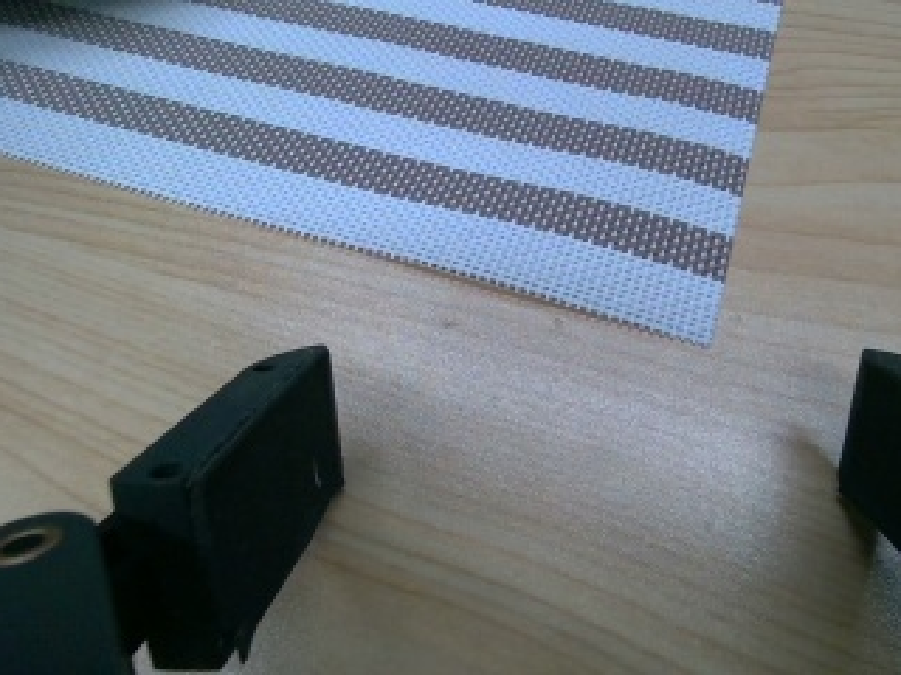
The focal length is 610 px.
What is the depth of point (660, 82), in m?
0.145
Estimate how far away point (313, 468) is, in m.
0.079
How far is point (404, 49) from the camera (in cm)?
15.1
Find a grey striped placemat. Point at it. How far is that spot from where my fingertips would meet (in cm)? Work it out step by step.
Where the fingertips would meet: pixel (585, 373), depth ≈ 11.2 cm
Grey striped placemat: pixel (502, 142), depth ≈ 13.6 cm
Ahead = object depth - fingertip depth = 13.6 - 11.2 = 2.4 cm
Right of the fingertips ≈ -1.6 cm
Down from the fingertips ≈ -5.0 cm
Distance = √(ahead² + right² + down²) = √(2.4² + (-1.6)² + (-5.0)²) = 5.8 cm
